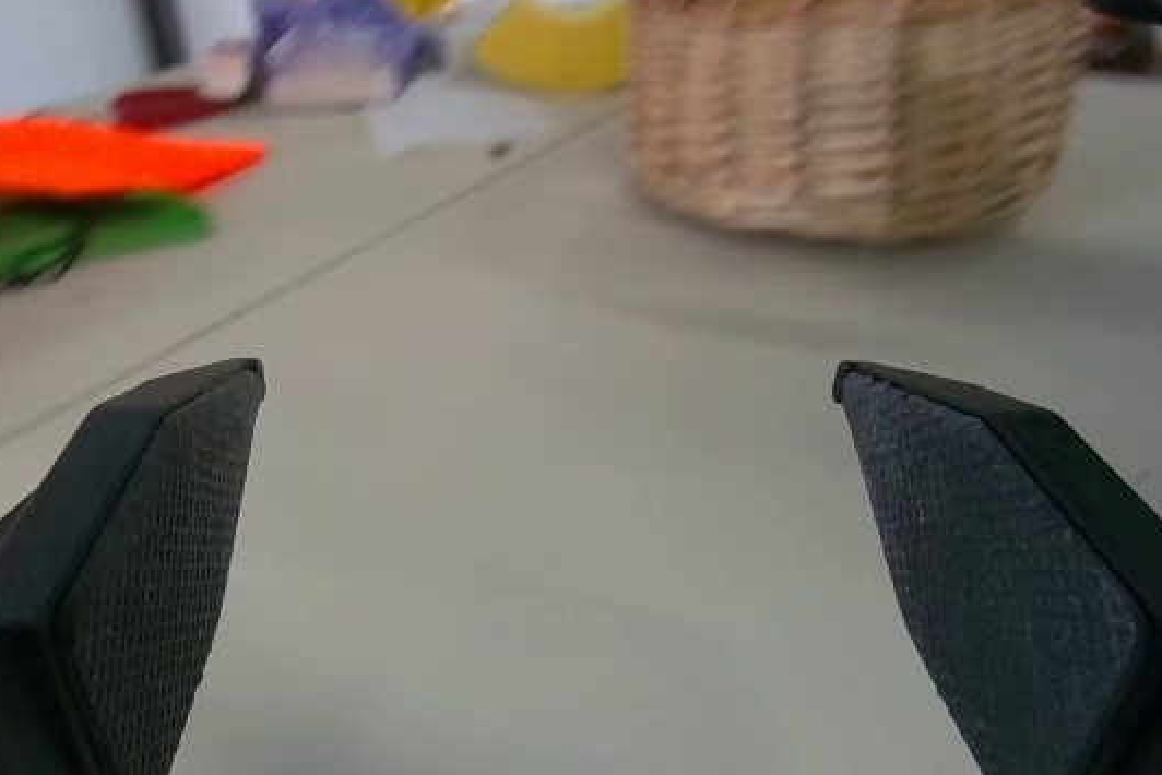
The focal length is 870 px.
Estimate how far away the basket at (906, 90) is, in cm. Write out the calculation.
Physical size ≈ 17.5 cm
Edge pixels: (632, 90), (1075, 90)
Apparent size = 1075 - 632 = 443 px
Distance from the camera = focal length * physical size / apparent size = 870 * 17.5 / 443 = 34.4 cm
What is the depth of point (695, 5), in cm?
35.2
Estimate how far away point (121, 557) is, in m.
0.065
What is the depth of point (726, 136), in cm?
35.7
